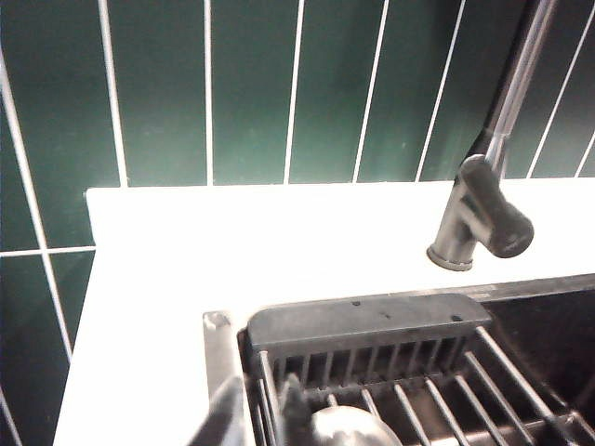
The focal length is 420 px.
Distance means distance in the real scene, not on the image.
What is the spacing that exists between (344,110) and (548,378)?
0.383 metres

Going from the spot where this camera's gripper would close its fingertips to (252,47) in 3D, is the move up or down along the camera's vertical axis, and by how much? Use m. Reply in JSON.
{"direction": "up", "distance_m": 0.188}

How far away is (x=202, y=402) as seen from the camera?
272mm

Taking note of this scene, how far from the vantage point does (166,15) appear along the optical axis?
1.087 ft

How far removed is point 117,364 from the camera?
29.2cm

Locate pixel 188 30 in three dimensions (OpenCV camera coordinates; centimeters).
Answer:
(-9.4, -15.6, 34.1)

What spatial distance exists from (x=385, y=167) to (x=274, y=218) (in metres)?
0.133

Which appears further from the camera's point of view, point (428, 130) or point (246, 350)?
point (428, 130)

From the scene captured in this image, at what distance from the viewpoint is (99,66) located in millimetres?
336

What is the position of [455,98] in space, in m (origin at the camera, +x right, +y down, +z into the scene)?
(0.154, -0.129, 0.437)

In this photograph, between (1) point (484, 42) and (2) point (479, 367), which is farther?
(1) point (484, 42)

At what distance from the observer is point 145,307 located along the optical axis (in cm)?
34.2

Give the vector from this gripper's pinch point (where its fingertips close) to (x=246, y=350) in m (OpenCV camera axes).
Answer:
(-0.035, 0.058, 0.226)

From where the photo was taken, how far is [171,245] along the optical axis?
0.418 metres

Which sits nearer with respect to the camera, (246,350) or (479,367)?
(246,350)

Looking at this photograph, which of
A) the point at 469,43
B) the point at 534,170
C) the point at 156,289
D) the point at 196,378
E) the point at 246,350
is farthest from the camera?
the point at 534,170

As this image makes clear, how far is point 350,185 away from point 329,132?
6.6cm

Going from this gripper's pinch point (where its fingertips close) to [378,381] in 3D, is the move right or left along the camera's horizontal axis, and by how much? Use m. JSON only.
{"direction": "right", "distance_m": 0.075}

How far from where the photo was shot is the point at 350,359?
1.150ft

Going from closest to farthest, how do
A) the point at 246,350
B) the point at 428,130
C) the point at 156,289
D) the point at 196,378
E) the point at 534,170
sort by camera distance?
the point at 196,378 → the point at 246,350 → the point at 156,289 → the point at 428,130 → the point at 534,170

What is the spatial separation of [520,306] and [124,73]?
411 millimetres

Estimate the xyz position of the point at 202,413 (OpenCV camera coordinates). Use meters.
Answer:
(-0.065, 0.119, 0.266)

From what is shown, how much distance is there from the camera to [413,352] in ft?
1.203

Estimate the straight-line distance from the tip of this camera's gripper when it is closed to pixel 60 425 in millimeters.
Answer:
220

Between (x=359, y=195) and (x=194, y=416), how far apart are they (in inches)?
10.85

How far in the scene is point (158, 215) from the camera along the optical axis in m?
0.407

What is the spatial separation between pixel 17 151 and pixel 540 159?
54.8 centimetres
